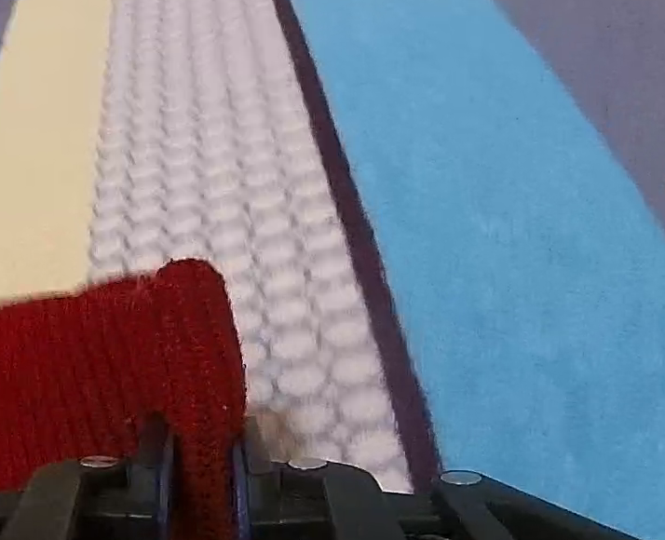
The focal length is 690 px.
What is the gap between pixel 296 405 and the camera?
223mm

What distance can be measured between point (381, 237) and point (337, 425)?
0.076 metres

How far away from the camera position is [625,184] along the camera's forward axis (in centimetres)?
25.0

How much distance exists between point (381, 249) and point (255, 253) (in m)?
0.049

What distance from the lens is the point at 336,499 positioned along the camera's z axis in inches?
3.51

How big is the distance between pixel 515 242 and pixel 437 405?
0.226ft

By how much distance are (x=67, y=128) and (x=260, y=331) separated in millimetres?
196

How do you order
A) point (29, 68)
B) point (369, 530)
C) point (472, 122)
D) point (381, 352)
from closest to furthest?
point (369, 530) < point (381, 352) < point (472, 122) < point (29, 68)

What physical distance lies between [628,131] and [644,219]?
48 mm

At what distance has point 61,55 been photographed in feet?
1.385

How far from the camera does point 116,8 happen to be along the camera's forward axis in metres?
0.442

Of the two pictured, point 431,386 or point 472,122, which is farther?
point 472,122

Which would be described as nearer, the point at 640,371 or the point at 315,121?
the point at 640,371

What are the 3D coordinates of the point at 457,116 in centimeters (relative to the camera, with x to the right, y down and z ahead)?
(5.5, -6.5, 29.3)

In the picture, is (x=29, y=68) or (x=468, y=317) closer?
(x=468, y=317)

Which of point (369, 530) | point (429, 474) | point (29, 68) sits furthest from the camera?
point (29, 68)

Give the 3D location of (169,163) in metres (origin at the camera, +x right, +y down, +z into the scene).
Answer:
(-0.075, -0.050, 0.316)

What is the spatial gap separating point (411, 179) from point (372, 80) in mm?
71

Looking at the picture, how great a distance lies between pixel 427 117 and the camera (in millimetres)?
296

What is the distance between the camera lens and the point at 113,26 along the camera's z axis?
427 mm

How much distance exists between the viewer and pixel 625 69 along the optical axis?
29.2cm

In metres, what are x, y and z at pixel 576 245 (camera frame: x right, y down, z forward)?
(0.087, -0.008, 0.238)

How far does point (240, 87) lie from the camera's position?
0.342 m
